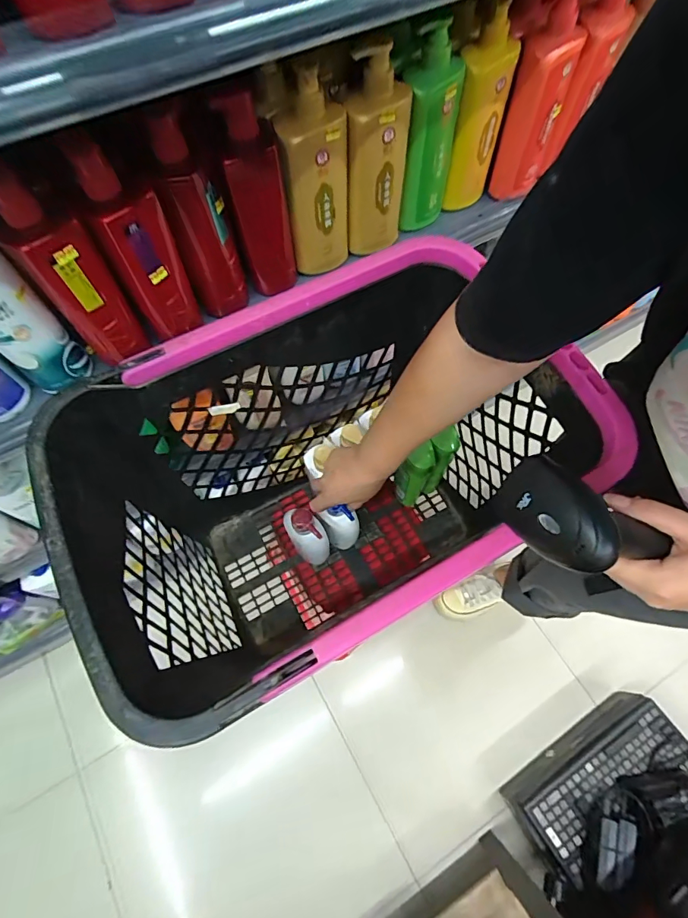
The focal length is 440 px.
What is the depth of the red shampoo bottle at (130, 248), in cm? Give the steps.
Edge pixels: (80, 130), (182, 334)
Physical size ≈ 26.6 cm
Apparent size = √((182 - 80)² + (334 - 130)²) = 228 px
Distance = focal length · physical size / apparent size = 440 · 26.6 / 228 = 51.3 cm
